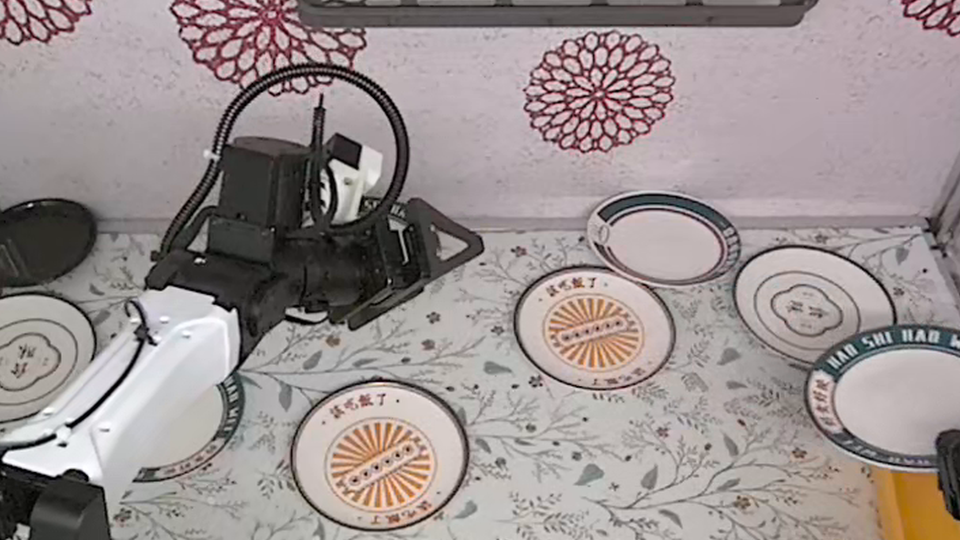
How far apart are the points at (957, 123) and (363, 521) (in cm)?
83.2
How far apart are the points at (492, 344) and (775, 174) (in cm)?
43.4
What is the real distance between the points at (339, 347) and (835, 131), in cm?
63.7
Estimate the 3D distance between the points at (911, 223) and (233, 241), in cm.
92.7
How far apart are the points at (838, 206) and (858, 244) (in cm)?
7.6
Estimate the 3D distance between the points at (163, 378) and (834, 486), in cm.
71.6
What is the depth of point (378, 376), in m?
1.10
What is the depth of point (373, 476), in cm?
101.3
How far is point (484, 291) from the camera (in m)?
1.19
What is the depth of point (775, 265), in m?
1.19
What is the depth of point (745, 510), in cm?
100.0
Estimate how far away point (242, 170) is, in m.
0.70
